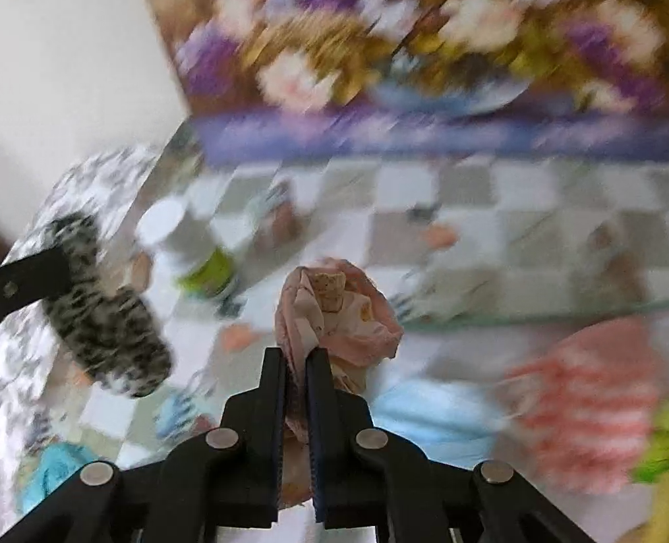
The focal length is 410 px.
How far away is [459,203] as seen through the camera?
375 mm

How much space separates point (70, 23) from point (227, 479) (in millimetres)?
663

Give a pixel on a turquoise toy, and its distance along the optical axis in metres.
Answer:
(53,474), 0.210 metres

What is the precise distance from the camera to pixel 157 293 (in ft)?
1.33

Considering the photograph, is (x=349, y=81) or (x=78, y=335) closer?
(x=78, y=335)

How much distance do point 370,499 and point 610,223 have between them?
0.36 m

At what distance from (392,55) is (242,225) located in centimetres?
24.0

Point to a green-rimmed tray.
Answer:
(547, 312)

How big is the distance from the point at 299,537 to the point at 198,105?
464mm

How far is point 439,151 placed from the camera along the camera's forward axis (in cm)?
41.7

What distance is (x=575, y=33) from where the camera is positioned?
0.941ft

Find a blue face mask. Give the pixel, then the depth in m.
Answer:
(435, 421), 0.246 m

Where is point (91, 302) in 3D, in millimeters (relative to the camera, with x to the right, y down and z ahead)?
(-97, 14, 141)

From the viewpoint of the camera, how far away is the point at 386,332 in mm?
143

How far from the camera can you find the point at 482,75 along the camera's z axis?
0.35m

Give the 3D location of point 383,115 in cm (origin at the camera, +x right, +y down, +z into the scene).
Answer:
(5.4, -16.3, 40.5)

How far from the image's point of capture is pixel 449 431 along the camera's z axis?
0.775ft

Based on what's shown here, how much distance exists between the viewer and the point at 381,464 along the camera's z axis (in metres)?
0.08

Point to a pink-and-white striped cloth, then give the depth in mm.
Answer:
(593,395), 207 mm

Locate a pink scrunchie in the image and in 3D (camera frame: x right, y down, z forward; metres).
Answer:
[339,309], at (0.002, 0.013, 0.141)

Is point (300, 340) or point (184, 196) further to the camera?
point (184, 196)

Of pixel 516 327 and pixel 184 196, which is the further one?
pixel 184 196
